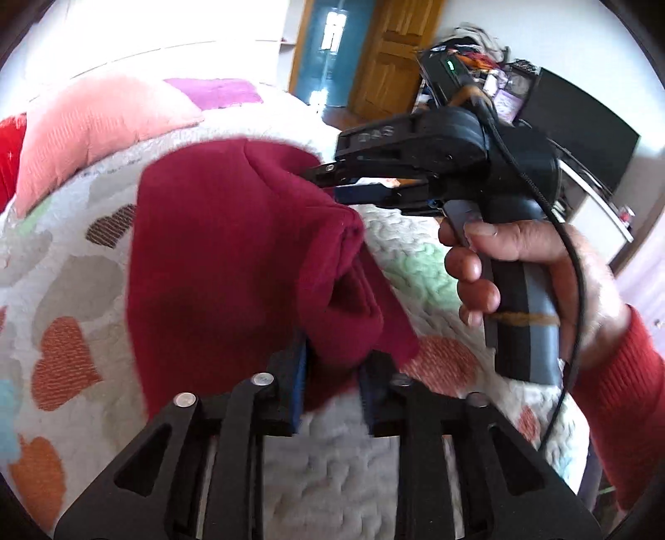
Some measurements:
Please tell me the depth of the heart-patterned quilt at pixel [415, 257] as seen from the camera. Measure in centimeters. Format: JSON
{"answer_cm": 25.8}
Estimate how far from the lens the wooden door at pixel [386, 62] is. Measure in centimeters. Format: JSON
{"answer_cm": 193.8}
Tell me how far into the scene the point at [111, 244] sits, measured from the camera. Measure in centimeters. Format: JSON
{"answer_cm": 19.4}
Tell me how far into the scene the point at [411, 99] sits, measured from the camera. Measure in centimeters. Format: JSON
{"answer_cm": 187.0}
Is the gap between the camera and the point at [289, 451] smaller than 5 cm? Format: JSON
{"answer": false}
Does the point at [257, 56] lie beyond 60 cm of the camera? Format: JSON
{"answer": true}
